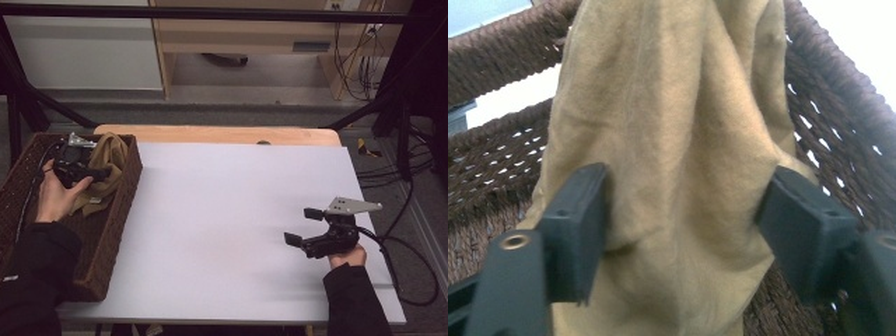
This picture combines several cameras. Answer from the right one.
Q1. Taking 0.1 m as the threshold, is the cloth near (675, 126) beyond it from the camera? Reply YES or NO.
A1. NO

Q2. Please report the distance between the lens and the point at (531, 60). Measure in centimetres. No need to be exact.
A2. Its depth is about 13 cm.

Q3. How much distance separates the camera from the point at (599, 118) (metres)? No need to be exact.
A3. I'd say 0.09 m.

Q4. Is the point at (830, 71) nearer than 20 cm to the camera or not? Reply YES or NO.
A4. YES

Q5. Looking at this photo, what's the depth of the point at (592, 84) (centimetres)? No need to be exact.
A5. Depth: 8 cm.

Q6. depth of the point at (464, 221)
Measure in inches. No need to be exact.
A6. Depth: 8 in.

